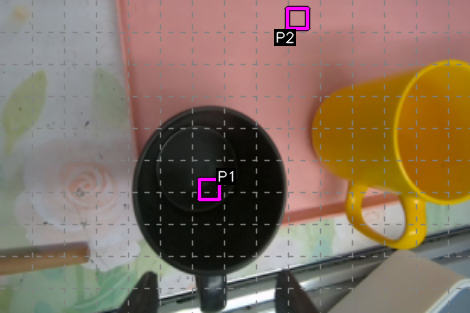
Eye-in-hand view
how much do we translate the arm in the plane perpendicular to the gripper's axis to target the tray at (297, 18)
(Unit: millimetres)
right 78 millimetres, up 75 millimetres
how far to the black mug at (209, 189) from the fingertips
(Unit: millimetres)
132 millimetres
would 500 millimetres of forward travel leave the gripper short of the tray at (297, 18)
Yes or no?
no
